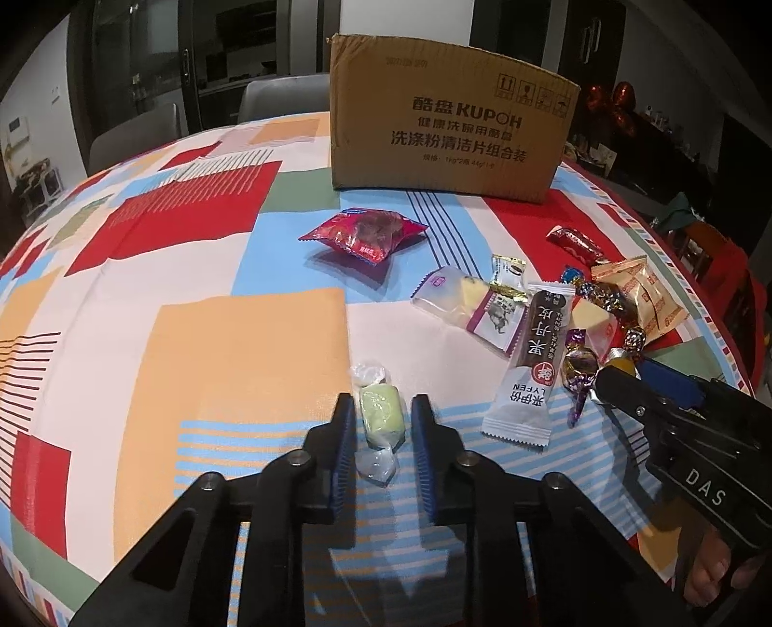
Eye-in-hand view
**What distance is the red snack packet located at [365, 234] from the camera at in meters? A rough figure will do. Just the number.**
0.17

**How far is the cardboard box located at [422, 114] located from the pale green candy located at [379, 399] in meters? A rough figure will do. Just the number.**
0.23

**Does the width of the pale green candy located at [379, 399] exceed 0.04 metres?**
No.

